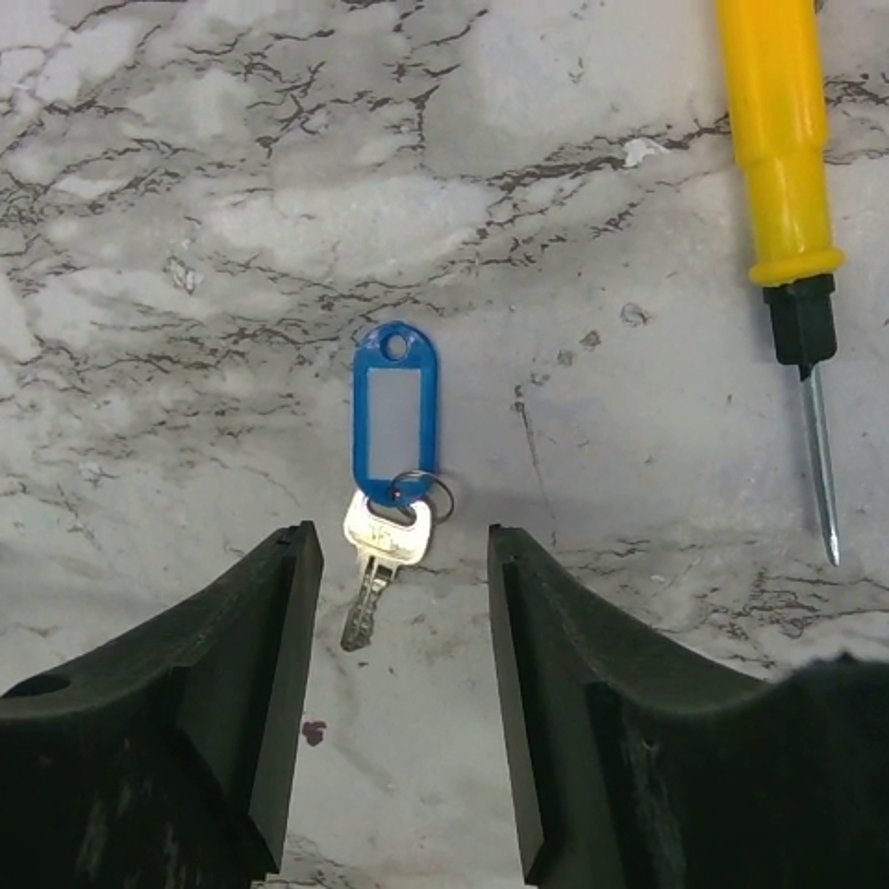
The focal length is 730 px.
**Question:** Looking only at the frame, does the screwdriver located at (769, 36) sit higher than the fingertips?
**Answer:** Yes.

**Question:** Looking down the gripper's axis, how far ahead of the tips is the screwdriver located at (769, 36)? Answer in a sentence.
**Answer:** Depth-wise, along the approach, the screwdriver located at (769, 36) lies in front of the fingers by 7.5 centimetres.

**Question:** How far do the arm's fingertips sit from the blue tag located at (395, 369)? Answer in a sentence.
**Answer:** The separation between the fingertips and the blue tag located at (395, 369) measures 5.9 centimetres.

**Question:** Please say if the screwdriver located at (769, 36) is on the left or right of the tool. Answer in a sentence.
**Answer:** Relative to the gripper, the screwdriver located at (769, 36) is on the right.

